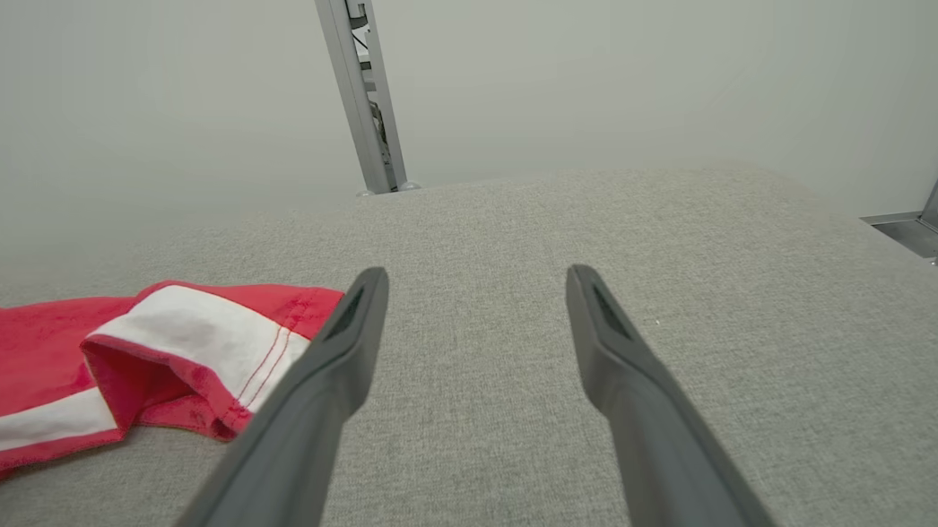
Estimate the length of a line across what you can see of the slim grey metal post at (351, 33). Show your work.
Actual size ≈ 7.1 cm
Edge pixels: (325, 40), (377, 28)
Size in pixels = √((377 − 325)² + (40 − 28)²) = 53 px
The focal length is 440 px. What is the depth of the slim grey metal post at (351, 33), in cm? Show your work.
Distance from the camera = focal length × actual size / size in pixels = 440 × 7.1 / 53 = 58.9 cm
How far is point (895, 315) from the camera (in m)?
0.225
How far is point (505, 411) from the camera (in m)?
0.191
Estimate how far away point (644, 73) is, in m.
0.643
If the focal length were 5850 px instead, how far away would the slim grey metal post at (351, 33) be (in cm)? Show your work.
Distance from the camera = focal length × actual size / size in pixels = 5850 × 7.1 / 53 = 783.7 cm
